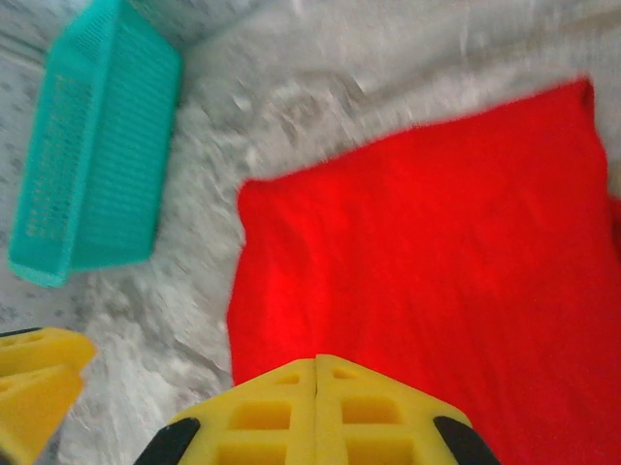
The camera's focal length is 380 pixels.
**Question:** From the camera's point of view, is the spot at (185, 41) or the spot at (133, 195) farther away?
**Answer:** the spot at (185, 41)

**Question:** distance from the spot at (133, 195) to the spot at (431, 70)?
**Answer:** 352 millimeters

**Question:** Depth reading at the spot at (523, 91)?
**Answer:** 222 millimeters

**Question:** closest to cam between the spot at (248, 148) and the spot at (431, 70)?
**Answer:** the spot at (431, 70)

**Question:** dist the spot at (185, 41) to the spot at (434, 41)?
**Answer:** 382 millimeters

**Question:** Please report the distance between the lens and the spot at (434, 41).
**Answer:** 266 millimeters

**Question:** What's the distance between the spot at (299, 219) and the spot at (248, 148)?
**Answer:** 133 millimeters

